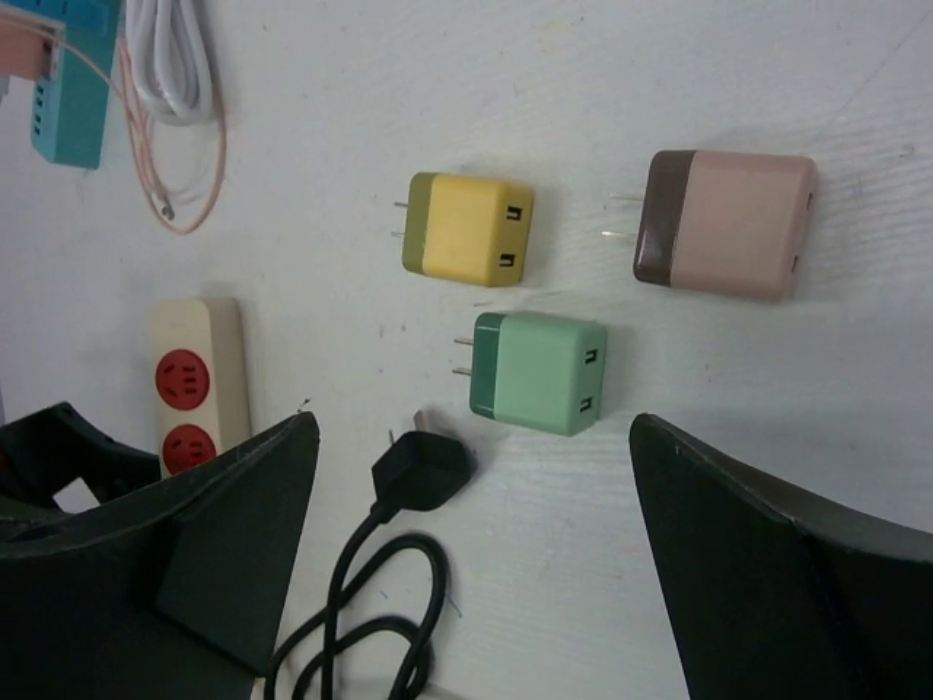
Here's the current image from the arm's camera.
If someone behind the camera can't find the teal power strip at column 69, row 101, should I say check to the right or left of the yellow plug? left
If the robot finishes with the teal power strip and moves on to the yellow plug, is its sideways motion in the image to the left or right? right
If your eyes travel down the frame, which of the teal power strip or the yellow plug is the final one they meet? the yellow plug
If you spun the picture half a turn, which of the teal power strip or the yellow plug would sit higher in the frame? the yellow plug
Suppose a cable pulls the teal power strip and the yellow plug toward the lens at the same speed. Does the yellow plug arrive first? yes
